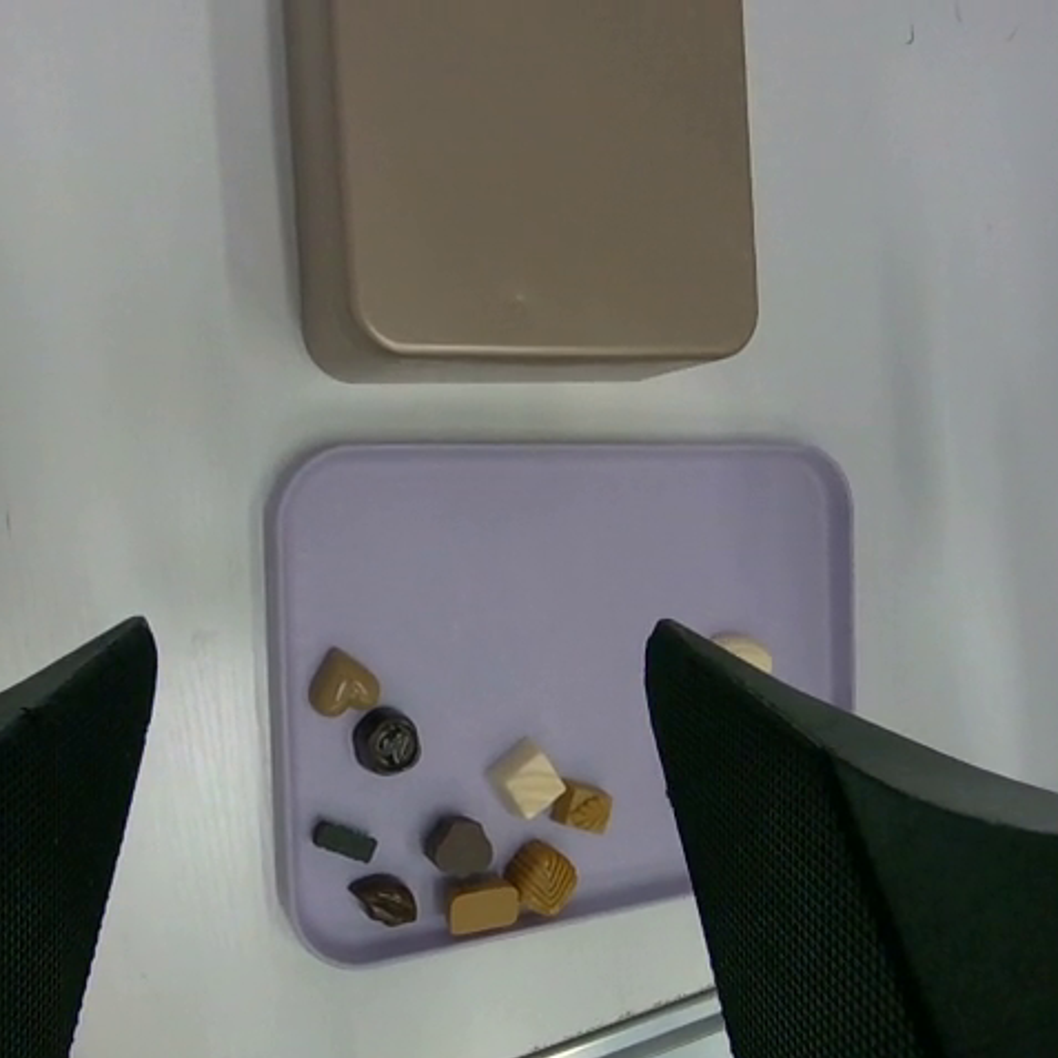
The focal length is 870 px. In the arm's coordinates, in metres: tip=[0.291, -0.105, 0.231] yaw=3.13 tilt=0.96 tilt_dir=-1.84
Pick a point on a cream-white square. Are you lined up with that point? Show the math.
Cream-white square: at (526, 777)
Spot straight below the gripper: (219, 598)
Offset right in the picture ~ 0.132 m
Offset up in the picture ~ -0.080 m
Picture right, in the arm's axes = (cos(yaw), sin(yaw)) = (cos(3.13), sin(3.13)) = (-1.000, 0.012)
Picture up, in the arm's axes = (-sin(yaw), cos(yaw)) = (-0.012, -1.000)
Move = offset right * picture right + offset up * picture up = 0.132 * (-1.000, 0.012) + (-0.080) * (-0.012, -1.000) = (-0.131, 0.082) m
New position = tip + move = (0.291, -0.105) + (-0.131, 0.082) = (0.160, -0.023) m
Length of the move = sqrt((-0.131)**2 + 0.082**2) = 0.155 m
Lined up (within 0.02 m)? 0.155 >= 0.02, so no
